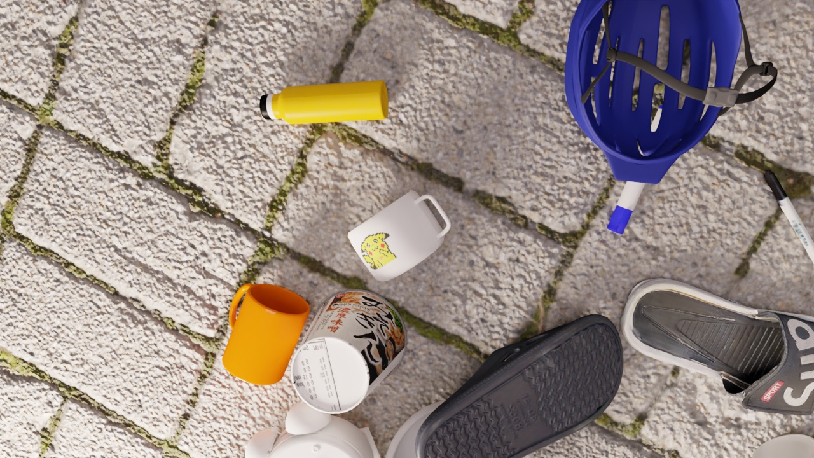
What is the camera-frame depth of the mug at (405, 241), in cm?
64.3
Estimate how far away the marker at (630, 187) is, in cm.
62.9
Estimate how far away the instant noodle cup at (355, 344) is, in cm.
66.7
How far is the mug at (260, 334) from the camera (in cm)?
71.4
